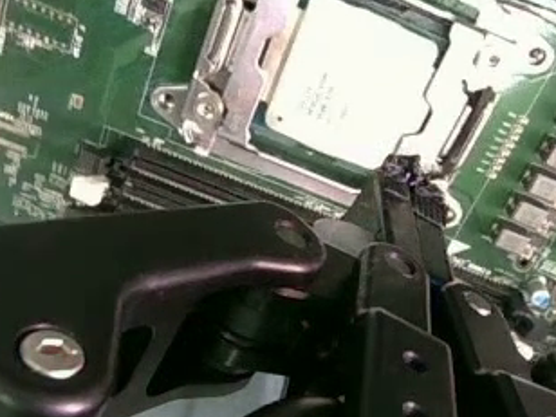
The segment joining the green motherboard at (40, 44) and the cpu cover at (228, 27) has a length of 2.3 in.
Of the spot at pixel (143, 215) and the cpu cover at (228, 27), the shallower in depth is the spot at pixel (143, 215).
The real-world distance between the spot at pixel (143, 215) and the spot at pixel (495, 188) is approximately 5.9 in.
